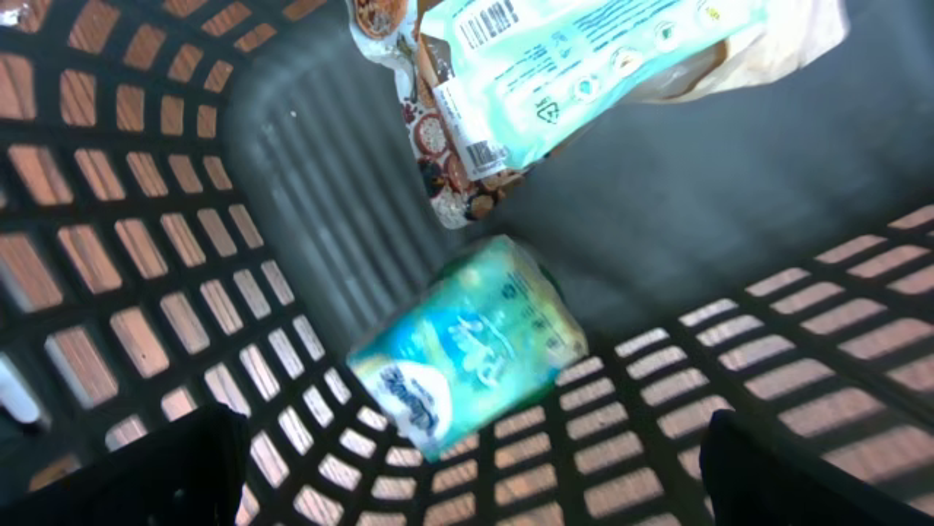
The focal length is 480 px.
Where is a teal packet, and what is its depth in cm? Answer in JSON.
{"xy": [475, 351], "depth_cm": 16.3}
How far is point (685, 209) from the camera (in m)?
0.26
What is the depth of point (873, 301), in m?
0.19
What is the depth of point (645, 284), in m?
0.26
